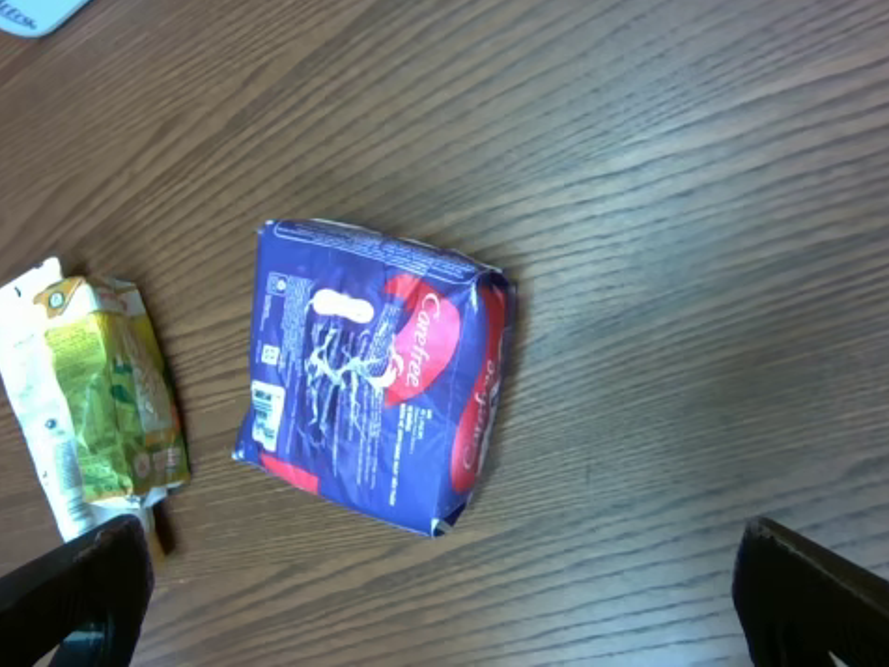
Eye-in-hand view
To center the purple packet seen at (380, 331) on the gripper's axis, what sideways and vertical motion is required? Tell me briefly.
Move the gripper 2.7 centimetres left and 4.1 centimetres down.

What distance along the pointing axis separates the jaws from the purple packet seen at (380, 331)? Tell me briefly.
Roughly 17.0 centimetres ahead of the tips.

